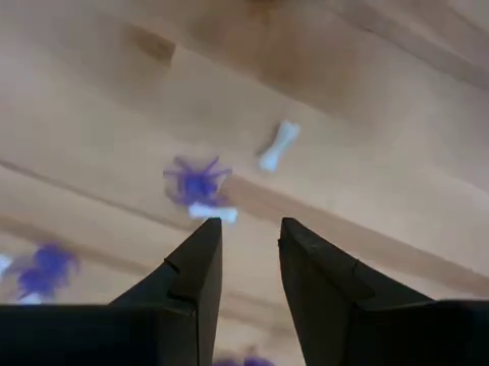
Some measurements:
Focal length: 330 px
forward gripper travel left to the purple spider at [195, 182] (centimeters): 6
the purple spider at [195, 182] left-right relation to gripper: left
